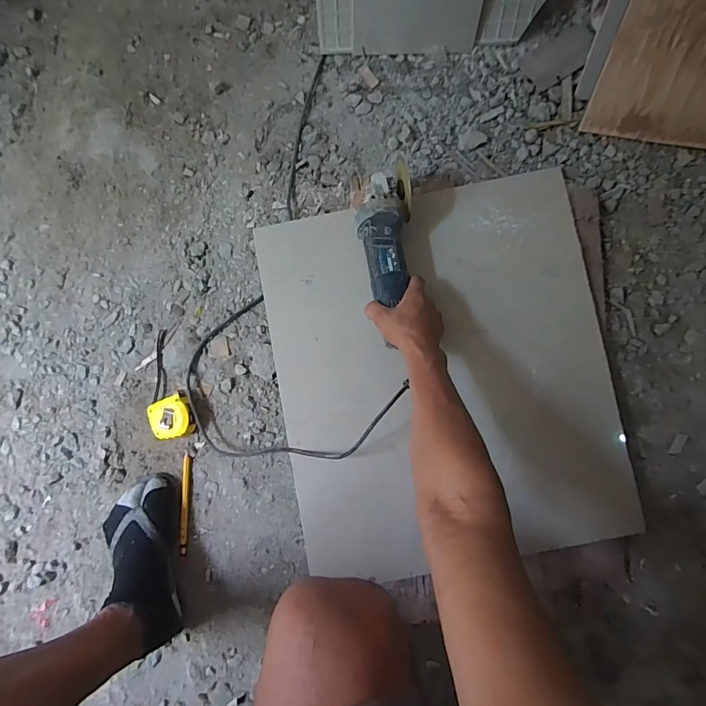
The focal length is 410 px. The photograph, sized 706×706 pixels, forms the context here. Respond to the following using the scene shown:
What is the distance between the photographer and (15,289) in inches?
29.99

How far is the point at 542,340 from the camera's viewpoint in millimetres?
656

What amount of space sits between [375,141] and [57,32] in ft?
2.308

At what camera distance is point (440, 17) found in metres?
0.740

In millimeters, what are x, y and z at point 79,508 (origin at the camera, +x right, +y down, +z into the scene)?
(-473, 269, 704)

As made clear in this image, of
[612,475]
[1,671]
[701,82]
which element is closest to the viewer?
[1,671]

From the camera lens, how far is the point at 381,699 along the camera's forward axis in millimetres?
314

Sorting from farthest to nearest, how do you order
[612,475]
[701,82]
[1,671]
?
[701,82], [612,475], [1,671]

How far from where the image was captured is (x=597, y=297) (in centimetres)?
67.8

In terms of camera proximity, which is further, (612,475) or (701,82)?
(701,82)

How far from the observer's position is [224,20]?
812mm

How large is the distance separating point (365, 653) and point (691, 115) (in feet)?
3.175

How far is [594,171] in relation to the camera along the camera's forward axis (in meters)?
0.736

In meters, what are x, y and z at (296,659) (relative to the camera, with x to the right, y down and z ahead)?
(-0.044, 0.241, 0.320)

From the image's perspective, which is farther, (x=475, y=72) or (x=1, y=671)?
(x=475, y=72)

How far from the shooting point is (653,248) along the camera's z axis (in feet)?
2.353

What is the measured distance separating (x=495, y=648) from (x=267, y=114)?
2.828 feet

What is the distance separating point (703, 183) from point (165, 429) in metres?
1.047

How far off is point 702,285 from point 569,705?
757 millimetres

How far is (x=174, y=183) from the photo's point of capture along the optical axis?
0.765 metres

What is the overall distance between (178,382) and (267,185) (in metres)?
0.390

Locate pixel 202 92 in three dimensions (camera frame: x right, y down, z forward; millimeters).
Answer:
(-296, -512, 801)
